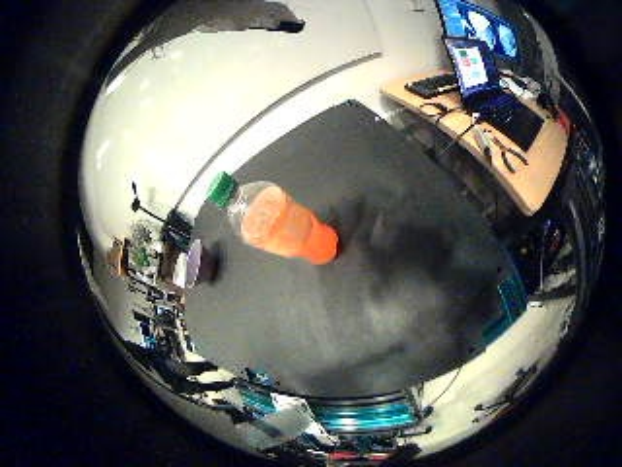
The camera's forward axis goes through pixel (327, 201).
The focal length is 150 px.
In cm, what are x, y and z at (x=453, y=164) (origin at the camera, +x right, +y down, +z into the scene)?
(60.0, -15.1, 59.7)

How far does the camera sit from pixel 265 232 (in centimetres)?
12.6

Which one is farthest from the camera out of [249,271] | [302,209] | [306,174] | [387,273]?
[306,174]

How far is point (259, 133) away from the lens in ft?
2.303

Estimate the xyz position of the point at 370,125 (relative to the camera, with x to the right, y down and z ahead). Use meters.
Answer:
(0.117, -0.231, 0.453)

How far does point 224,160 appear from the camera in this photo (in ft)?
2.419

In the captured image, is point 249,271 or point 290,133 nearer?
point 249,271

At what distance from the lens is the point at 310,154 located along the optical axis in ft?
1.654

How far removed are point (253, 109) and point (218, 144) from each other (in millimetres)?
281

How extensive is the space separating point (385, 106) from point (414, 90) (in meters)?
0.300

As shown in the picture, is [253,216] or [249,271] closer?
[253,216]

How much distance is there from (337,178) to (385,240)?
0.667 feet

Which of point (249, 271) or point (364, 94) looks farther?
point (364, 94)

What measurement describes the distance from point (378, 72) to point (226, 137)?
86.6 centimetres

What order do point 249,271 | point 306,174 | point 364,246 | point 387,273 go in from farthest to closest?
point 306,174, point 249,271, point 364,246, point 387,273

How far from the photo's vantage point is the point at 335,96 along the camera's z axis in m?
0.665

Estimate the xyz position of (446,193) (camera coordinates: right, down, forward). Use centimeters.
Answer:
(21.5, -0.1, 23.9)

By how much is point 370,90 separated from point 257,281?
93.8 cm

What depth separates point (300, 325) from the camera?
207 millimetres

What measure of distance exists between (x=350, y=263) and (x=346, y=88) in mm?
779

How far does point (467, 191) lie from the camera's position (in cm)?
56.9

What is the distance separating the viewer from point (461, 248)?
0.584ft

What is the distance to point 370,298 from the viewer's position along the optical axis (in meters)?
0.200
